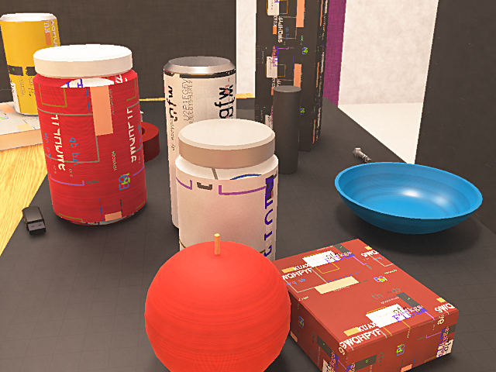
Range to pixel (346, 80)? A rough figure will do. about 3753mm
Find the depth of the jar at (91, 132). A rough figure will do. about 384mm
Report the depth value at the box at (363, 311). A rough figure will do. about 270mm
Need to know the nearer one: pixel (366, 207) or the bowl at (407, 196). pixel (366, 207)
